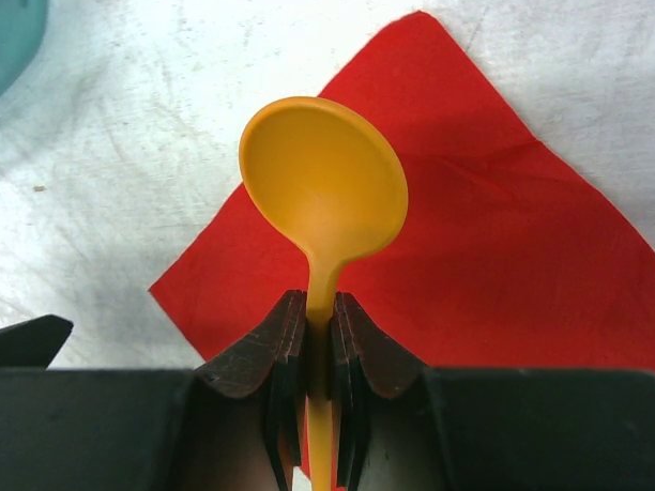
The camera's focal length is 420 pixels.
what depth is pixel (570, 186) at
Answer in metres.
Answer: The depth is 0.148 metres.
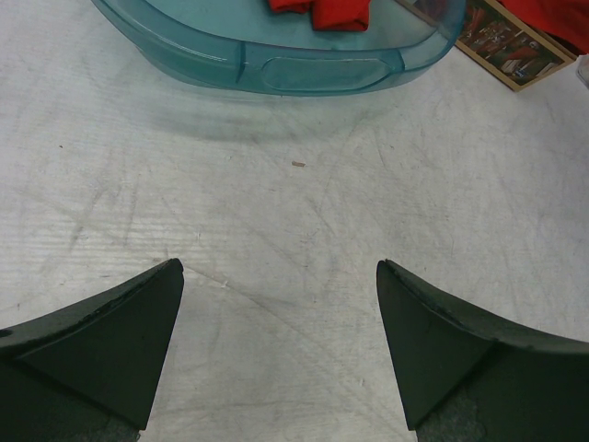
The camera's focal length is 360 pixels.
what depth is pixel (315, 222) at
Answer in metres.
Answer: The depth is 0.275 metres.
